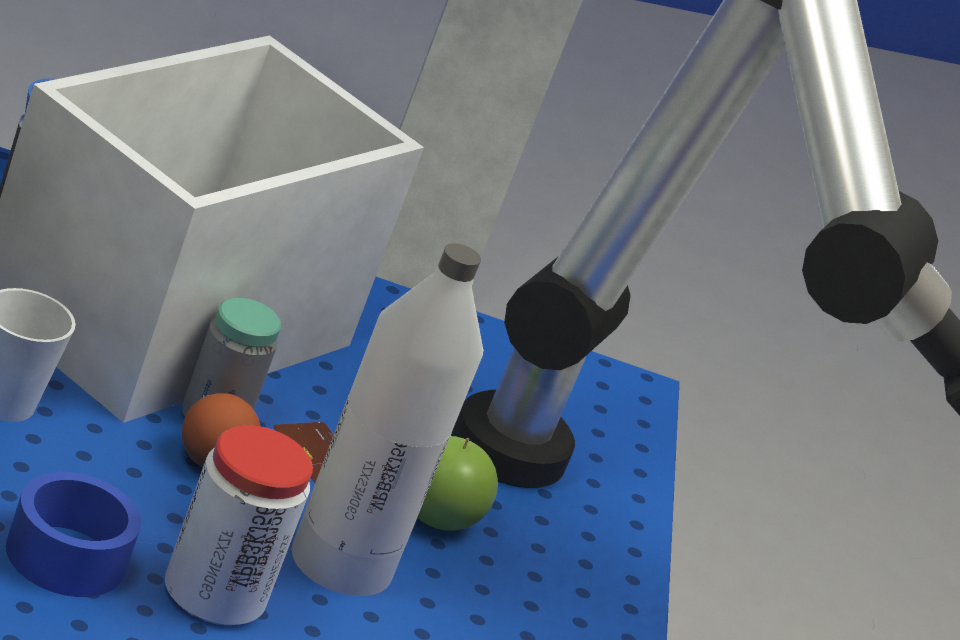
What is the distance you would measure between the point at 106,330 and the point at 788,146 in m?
2.728

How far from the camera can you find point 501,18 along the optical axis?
12.503ft

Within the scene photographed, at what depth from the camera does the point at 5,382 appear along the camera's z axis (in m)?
2.359

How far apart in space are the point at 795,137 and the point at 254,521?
2.979 meters

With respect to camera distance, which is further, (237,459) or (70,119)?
(70,119)

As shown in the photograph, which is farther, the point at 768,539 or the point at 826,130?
the point at 768,539

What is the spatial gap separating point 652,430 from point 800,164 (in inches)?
90.27

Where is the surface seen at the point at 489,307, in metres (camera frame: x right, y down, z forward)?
(0.014, -0.018, 4.171)

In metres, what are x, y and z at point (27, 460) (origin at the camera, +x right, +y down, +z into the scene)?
(-0.372, 0.115, 2.349)

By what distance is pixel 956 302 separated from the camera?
4706mm

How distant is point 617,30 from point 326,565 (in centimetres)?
295.7

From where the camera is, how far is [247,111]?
8.755 feet

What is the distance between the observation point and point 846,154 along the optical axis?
88.25 inches

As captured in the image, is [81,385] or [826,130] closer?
[826,130]

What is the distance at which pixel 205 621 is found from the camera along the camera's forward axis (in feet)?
7.382

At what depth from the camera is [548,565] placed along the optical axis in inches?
97.49

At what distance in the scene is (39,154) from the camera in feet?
7.984
